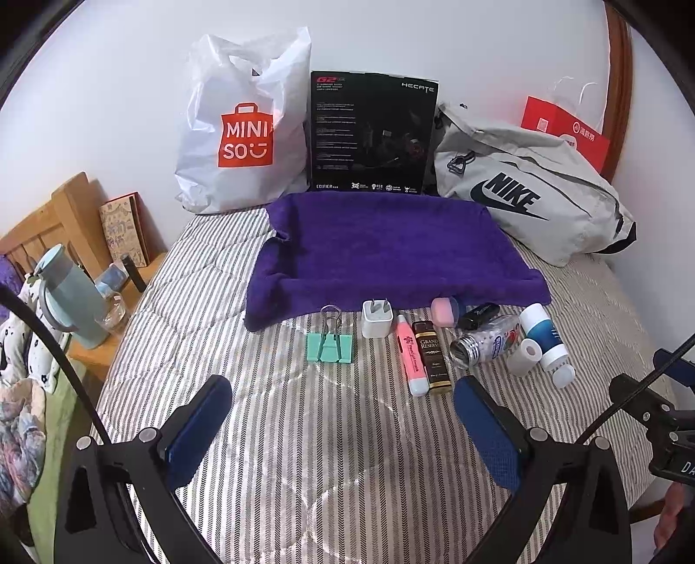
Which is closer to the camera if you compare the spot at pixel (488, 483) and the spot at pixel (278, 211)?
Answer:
the spot at pixel (488, 483)
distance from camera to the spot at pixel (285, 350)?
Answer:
9.9 in
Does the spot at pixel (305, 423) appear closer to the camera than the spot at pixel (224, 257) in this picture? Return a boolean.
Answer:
true
